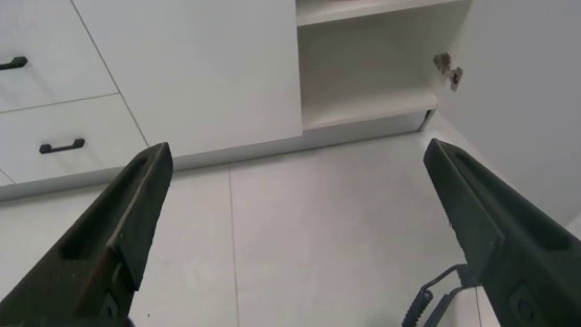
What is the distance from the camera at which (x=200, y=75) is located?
0.722 meters

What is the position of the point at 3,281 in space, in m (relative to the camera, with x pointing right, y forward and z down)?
(-0.700, 0.788, 0.288)

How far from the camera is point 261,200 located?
0.914 metres

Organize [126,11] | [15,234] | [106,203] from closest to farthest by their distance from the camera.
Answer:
1. [106,203]
2. [126,11]
3. [15,234]

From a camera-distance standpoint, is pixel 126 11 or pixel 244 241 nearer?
pixel 126 11

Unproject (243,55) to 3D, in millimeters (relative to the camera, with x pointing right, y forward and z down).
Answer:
(-98, 708, -224)

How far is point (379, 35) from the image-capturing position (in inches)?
46.13

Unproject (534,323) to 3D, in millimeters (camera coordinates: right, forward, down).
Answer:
(53, 75, 35)

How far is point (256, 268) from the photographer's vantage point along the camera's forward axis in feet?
2.586

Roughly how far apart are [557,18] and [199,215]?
837mm

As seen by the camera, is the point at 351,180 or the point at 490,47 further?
the point at 351,180

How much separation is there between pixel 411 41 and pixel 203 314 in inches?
35.42

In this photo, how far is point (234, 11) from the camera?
2.096ft

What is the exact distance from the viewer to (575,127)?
587mm

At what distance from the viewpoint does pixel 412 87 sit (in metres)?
0.982

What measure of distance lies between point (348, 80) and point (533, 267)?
3.240 ft

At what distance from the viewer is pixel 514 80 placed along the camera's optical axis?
679 millimetres

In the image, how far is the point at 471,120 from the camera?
2.704 ft

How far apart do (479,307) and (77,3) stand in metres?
0.963

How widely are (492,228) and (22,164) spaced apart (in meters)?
1.026

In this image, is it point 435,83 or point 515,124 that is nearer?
point 515,124

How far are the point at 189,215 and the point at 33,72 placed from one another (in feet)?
1.540

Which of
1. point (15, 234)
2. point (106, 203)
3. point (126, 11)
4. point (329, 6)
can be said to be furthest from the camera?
point (15, 234)
